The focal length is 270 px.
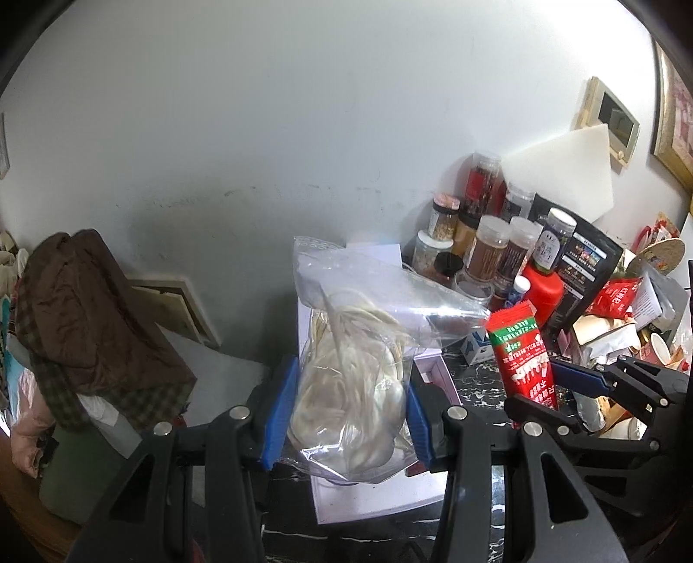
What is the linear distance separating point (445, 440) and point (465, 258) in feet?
1.63

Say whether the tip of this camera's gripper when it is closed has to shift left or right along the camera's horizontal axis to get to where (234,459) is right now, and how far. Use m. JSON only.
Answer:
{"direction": "left", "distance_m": 0.029}

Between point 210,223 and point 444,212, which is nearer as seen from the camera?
point 444,212

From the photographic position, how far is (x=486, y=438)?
0.06 metres

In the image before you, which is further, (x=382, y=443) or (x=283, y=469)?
(x=283, y=469)

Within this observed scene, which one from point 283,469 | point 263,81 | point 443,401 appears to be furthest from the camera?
point 263,81

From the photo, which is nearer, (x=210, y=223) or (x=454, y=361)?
(x=454, y=361)

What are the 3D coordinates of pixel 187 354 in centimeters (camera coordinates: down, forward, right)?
(20.1, 74.6, -51.8)

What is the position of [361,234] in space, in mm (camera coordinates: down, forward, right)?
(-135, 608, 36)

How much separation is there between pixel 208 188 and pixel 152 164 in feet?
0.62

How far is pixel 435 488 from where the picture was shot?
0.949 ft

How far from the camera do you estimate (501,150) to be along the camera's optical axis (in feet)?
1.39

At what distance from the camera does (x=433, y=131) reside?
0.43m

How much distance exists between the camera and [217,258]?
687mm

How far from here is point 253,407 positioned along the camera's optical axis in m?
0.08

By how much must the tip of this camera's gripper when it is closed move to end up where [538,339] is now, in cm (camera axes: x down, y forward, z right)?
(-0.3, 1.5, 13.2)

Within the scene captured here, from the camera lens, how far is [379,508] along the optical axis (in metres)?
0.27

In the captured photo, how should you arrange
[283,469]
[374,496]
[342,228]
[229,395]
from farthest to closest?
1. [229,395]
2. [342,228]
3. [283,469]
4. [374,496]

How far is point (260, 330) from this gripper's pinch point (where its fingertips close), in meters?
0.83

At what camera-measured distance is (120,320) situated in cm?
55.5

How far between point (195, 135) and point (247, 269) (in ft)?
1.28

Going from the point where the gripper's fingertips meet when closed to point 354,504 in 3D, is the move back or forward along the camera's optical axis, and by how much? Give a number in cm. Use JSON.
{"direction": "forward", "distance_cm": 14.8}

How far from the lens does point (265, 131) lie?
448mm

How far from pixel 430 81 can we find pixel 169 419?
102.8cm

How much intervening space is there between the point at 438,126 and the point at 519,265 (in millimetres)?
300

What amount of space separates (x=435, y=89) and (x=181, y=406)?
997 mm

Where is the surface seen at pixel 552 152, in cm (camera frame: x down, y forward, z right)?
(-30.0, 37.8, 44.2)
